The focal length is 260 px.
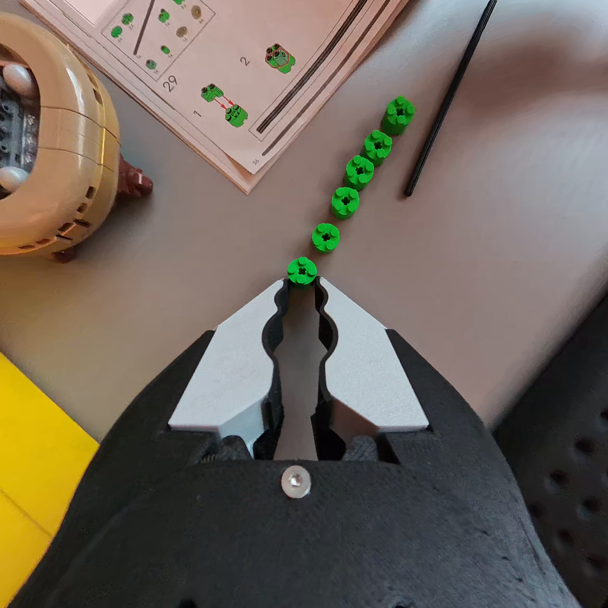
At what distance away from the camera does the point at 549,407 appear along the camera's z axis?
0.143m

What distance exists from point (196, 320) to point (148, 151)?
10.6cm

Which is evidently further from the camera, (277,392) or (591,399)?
(591,399)

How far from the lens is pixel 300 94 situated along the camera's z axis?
15.4 centimetres

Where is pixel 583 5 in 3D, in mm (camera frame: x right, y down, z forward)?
(171, -183, 156)

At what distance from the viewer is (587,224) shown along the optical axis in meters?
0.158

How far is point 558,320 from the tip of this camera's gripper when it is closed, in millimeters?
161

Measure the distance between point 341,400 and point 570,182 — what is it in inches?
8.05

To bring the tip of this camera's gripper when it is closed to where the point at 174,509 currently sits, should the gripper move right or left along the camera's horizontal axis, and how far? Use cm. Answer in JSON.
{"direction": "left", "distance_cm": 2.3}

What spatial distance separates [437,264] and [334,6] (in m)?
0.163

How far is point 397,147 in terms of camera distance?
0.156 m

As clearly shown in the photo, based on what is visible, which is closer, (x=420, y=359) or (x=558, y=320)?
(x=420, y=359)

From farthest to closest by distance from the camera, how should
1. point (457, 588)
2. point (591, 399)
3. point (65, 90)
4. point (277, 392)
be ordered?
point (591, 399) → point (65, 90) → point (277, 392) → point (457, 588)

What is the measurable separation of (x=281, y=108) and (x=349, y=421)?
0.572 feet

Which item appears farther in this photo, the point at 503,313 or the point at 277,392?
the point at 503,313

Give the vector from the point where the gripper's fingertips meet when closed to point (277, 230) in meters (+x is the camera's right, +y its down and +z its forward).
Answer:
(-0.016, -0.030, 0.003)

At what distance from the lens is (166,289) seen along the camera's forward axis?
0.155 meters

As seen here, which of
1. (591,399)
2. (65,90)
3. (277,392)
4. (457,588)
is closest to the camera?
(457,588)

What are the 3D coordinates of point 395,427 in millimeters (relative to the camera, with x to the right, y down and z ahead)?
(23, 31, 64)

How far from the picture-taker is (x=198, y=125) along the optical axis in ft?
0.503

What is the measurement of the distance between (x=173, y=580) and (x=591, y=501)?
8.31 inches

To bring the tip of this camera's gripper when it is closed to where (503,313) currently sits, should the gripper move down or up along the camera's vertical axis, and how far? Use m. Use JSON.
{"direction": "down", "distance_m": 0.020}

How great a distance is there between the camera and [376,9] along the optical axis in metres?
0.147

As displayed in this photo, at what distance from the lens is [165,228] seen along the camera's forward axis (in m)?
0.154

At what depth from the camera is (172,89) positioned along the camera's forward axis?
153 millimetres

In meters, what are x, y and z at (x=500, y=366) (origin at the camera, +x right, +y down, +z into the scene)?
(0.122, 0.039, 0.158)

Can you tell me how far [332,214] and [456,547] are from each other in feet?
0.487
